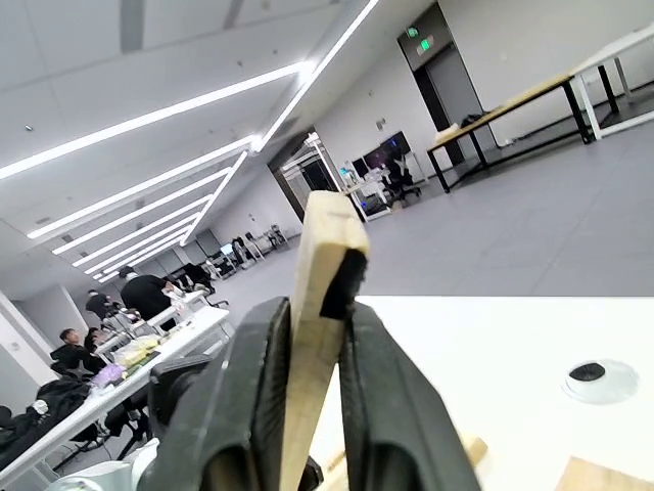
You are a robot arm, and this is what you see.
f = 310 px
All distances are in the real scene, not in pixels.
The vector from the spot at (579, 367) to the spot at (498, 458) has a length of 13.4 centimetres.
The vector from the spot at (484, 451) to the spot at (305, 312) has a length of 31.5 centimetres.
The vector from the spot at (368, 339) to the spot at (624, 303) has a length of 44.7 centimetres.
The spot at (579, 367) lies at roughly 32.4 centimetres from the camera.
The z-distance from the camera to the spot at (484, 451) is 29.7 centimetres.
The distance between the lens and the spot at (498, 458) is 28.7 centimetres.
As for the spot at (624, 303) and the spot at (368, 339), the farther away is the spot at (624, 303).
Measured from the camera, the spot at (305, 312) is 7.9 centimetres away.
